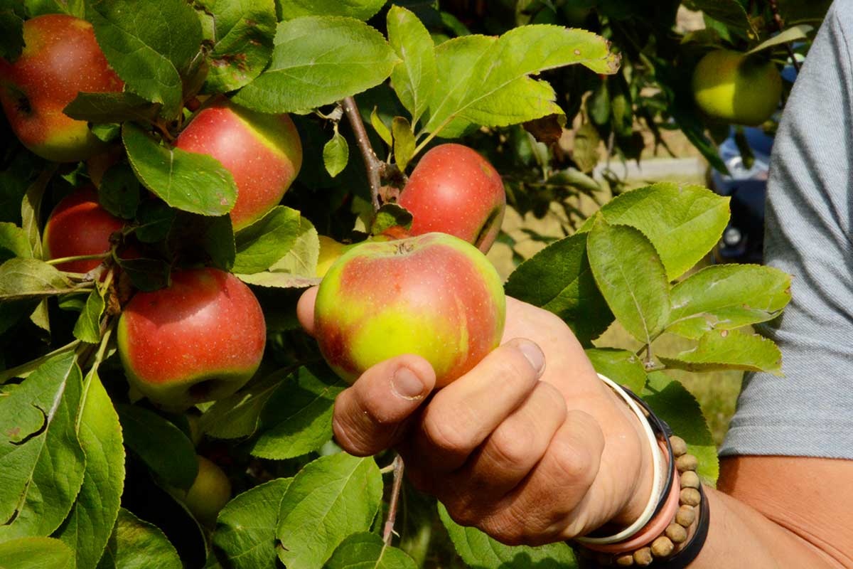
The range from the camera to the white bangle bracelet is 56.7 cm.
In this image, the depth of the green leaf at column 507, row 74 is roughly 58.8 cm.
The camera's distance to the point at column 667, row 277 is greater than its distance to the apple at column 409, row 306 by 10.3 cm.
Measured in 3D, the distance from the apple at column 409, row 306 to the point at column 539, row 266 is 12.3 cm.
